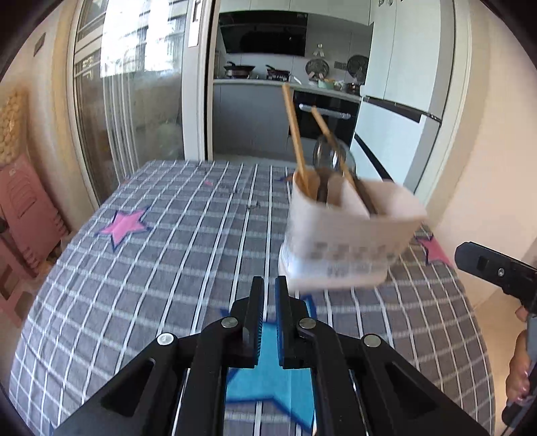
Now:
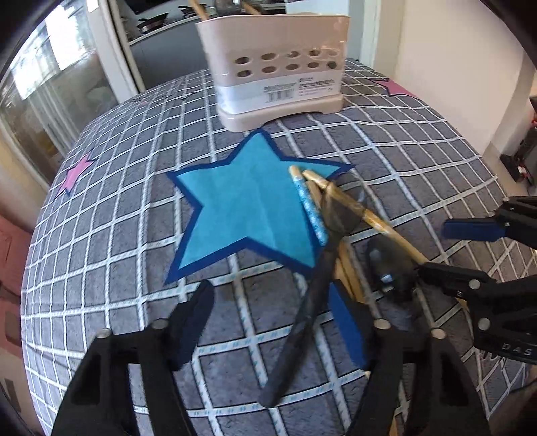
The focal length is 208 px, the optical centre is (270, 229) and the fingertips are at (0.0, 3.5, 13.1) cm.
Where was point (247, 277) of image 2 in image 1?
[265, 422]
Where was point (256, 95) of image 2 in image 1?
[319, 270]
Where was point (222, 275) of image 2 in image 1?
[248, 413]
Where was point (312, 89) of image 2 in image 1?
[365, 272]
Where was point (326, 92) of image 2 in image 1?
[375, 274]
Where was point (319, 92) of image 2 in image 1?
[369, 273]
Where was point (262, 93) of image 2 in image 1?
[324, 270]
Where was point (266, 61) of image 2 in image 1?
[339, 250]
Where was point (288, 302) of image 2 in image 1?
out of view
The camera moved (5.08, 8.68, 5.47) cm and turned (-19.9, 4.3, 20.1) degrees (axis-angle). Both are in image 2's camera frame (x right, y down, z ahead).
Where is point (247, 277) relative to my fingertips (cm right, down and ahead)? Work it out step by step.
Match in image 1: (265, 422)
Lens distortion: too large to triangulate
Depth by eye ≈ 13.0 cm
Right of the camera = (x - centre x) · depth / focal length = (247 - 270) · 13.0 / 208 = -1.4 cm
Down from the camera = (y - centre y) · depth / focal length = (277 - 229) · 13.0 / 208 = 3.0 cm
Offset = (right, down, depth) - fingertips = (-1.4, 3.0, 13.0) - (0.0, 3.5, 13.1) = (-1.4, -0.5, -0.1) cm
Between the fingers? yes
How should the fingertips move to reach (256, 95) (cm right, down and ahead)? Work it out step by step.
Match in image 1: (319, 270)
Lens distortion: too large to triangulate
Depth by eye ≈ 17.9 cm
Right of the camera ≈ -1.4 cm
Down from the camera ≈ -13.6 cm
Offset = (right, down, depth) - fingertips = (-1.4, -13.6, 17.9) - (0.0, 3.5, 13.1) = (-1.4, -17.1, 4.8) cm
Between the fingers? no
